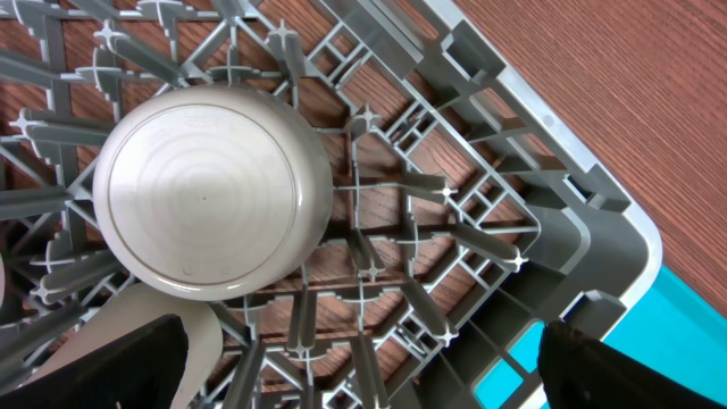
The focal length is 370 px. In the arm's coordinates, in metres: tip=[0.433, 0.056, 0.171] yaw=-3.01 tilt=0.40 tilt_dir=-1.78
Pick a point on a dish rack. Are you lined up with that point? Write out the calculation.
Dish rack: pixel (561, 263)
Where the gripper would land: (330, 237)
Offset right in the image ≈ 0.147 m
Offset up in the image ≈ -0.012 m
Image right, in the arm's axes = (cos(yaw), sin(yaw)) = (cos(-3.01), sin(-3.01)) = (-0.991, -0.131)
Image up, in the arm's axes = (-sin(yaw), cos(yaw)) = (0.131, -0.991)
Move = offset right × image right + offset up × image up = 0.147 × (-0.991, -0.131) + (-0.012) × (0.131, -0.991) = (-0.147, -0.007) m
Target = tip + move = (0.433, 0.056) + (-0.147, -0.007) = (0.286, 0.049) m
Distance to move = √((-0.147)² + (-0.007)²) = 0.147 m
Lined up (within 0.02 m)? 0.147 ≥ 0.02, so no
